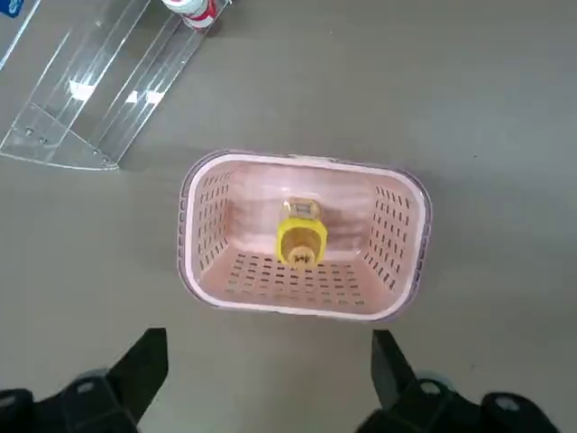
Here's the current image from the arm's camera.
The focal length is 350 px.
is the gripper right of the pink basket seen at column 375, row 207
No.
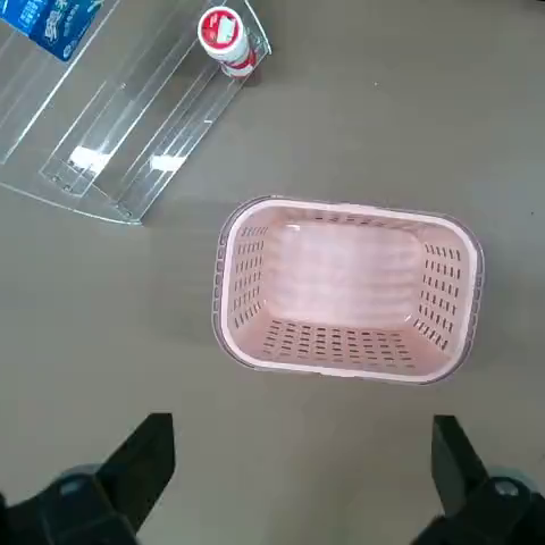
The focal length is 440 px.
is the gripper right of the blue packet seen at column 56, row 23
Yes.
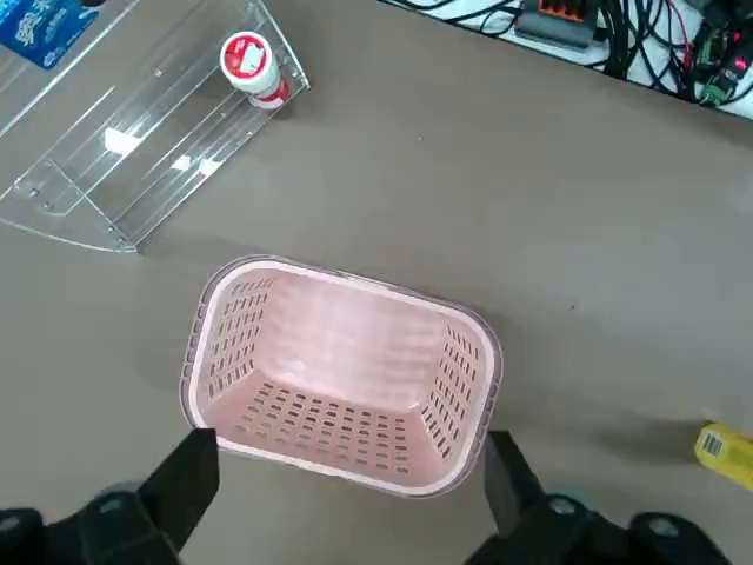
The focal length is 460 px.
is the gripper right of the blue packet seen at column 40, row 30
Yes.
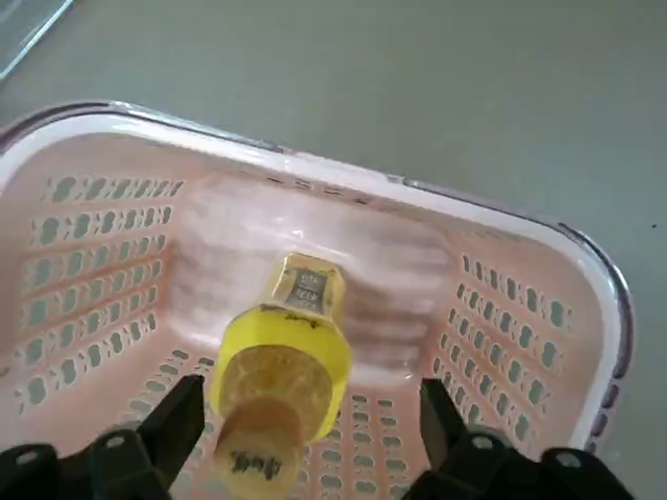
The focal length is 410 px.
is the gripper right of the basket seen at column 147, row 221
Yes.
